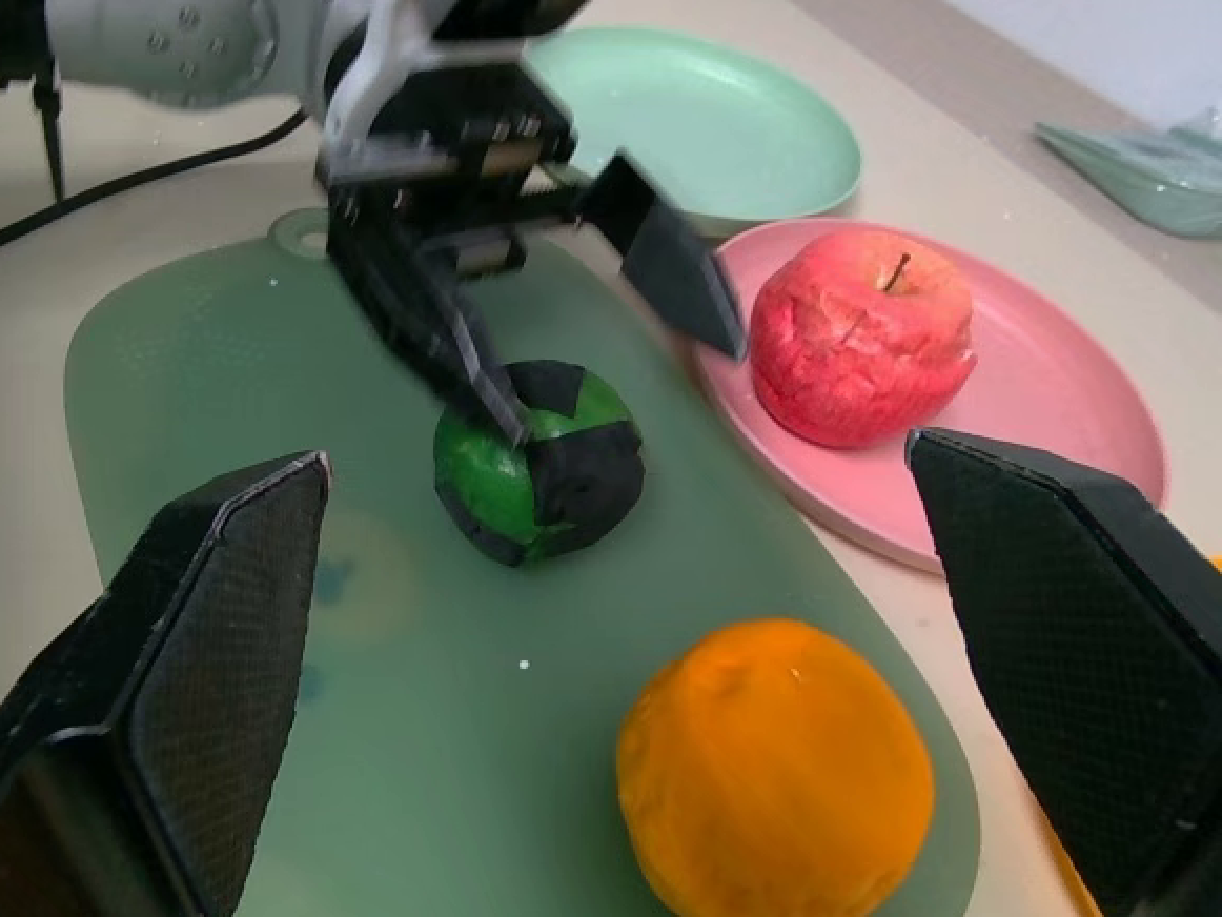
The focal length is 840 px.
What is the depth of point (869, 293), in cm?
28.7
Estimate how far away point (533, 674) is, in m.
0.235
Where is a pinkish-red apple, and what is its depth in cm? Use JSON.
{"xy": [859, 324], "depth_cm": 28.3}
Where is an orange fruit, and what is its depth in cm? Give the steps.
Position in the image: (770, 760)
Edges: (617, 773), (932, 773)
Size in pixels = 932 − 617 = 315 px
True size ≈ 7.0 cm
Depth = focal length × true size ÷ size in pixels = 840 × 7.0 ÷ 315 = 18.7 cm
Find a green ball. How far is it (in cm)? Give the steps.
Position in the image: (541, 499)
Edges: (457, 526), (621, 401)
Size in pixels = √((621 − 457)² + (526 − 401)²) = 206 px
True size ≈ 6.0 cm
Depth = focal length × true size ÷ size in pixels = 840 × 6.0 ÷ 206 = 24.5 cm
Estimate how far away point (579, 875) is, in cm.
20.1
